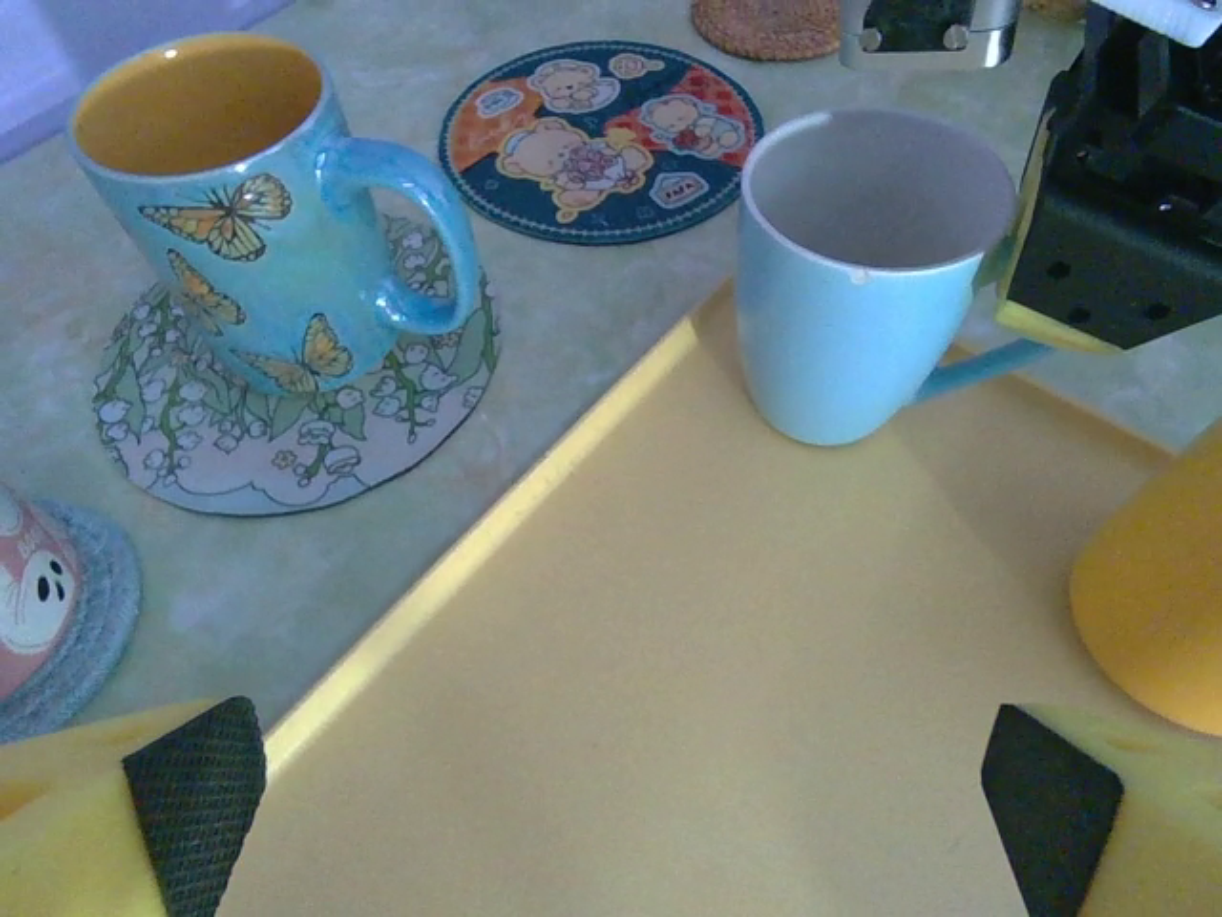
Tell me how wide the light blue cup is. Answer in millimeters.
80 mm

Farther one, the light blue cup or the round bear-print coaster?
The round bear-print coaster

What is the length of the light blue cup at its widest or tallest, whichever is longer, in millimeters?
120 mm

